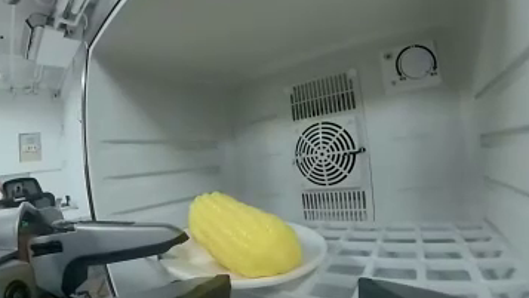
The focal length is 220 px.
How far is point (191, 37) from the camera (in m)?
0.212
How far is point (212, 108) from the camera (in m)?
0.344
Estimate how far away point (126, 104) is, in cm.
22.6
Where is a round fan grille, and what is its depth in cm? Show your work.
Position in the image: (325, 151)
Endpoints: (304, 131), (348, 175)
Span in pixels = √((348 - 304)² + (175 - 131)²) = 62 px
Physical span ≈ 8.2 cm
Depth = focal length · physical span / span in pixels = 220 · 8.2 / 62 = 29.1 cm
